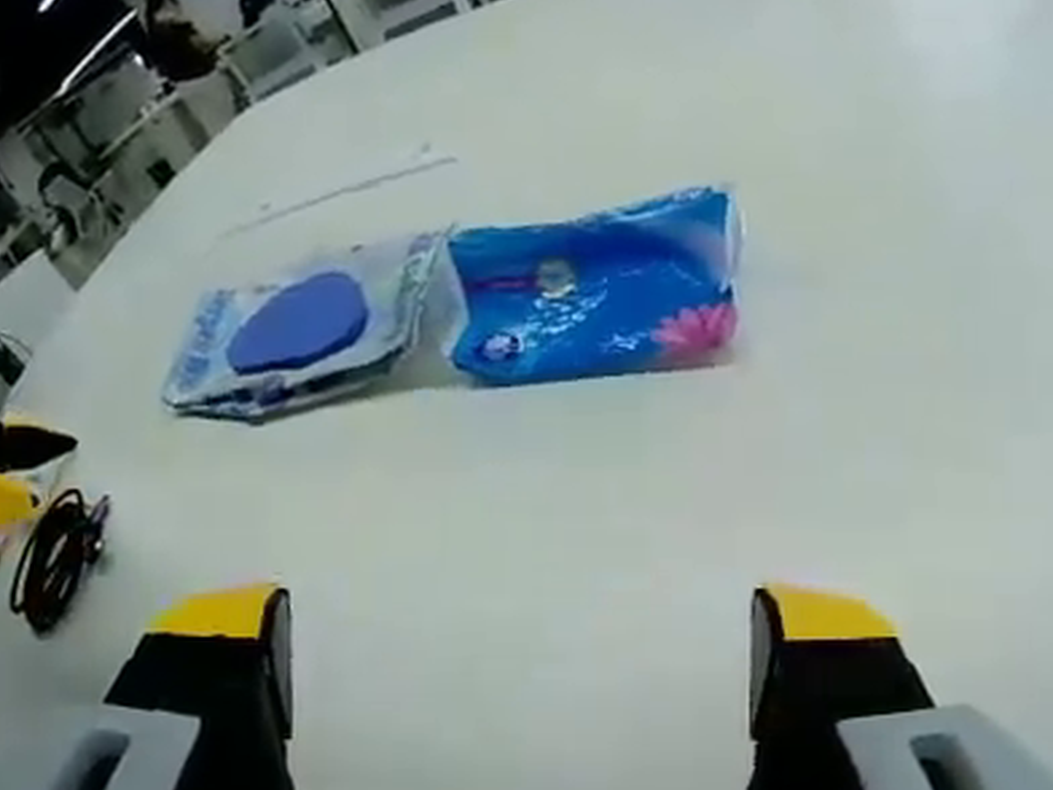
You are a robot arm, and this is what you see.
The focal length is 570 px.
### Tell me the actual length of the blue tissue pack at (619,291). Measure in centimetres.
13 cm

